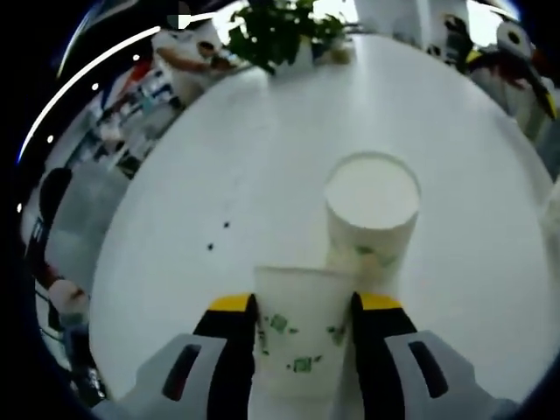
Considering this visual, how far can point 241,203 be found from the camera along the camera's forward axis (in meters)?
0.232

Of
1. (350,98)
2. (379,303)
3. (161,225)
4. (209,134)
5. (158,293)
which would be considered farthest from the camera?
(209,134)

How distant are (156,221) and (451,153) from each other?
504 millimetres

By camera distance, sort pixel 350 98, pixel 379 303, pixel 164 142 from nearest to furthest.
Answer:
pixel 379 303
pixel 350 98
pixel 164 142

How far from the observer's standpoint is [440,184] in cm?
16.5

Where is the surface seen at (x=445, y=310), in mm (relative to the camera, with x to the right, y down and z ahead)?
(125, 81, 106)

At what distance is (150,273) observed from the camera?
221mm

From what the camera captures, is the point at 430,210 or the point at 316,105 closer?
the point at 430,210

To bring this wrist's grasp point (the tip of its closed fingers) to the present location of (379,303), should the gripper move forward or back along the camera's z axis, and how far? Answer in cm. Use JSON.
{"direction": "back", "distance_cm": 3.7}

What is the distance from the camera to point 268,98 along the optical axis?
408mm

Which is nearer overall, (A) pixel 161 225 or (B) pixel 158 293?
(B) pixel 158 293

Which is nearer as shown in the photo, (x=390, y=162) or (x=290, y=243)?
(x=390, y=162)

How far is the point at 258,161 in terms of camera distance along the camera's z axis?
0.267m

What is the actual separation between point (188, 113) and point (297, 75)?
55.0 centimetres

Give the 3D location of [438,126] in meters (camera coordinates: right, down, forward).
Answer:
(0.222, -0.141, 0.209)

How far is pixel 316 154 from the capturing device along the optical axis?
239 mm

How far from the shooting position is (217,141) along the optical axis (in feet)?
1.168

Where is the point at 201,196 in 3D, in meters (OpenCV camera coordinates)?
(-0.156, -0.030, 0.269)

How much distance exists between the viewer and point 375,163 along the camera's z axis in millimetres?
101

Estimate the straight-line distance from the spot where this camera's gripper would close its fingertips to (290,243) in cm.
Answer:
6.4

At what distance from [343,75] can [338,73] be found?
0.028m

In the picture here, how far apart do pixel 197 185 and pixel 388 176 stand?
11.83 inches

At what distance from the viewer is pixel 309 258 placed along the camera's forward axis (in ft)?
0.557

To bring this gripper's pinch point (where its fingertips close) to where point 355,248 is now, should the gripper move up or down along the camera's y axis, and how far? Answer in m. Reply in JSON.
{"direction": "up", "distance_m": 0.033}

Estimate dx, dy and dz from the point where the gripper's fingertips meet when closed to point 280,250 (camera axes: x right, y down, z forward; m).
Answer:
(-0.016, -0.015, 0.058)

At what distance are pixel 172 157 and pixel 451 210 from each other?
0.595m

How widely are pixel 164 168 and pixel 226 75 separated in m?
0.910
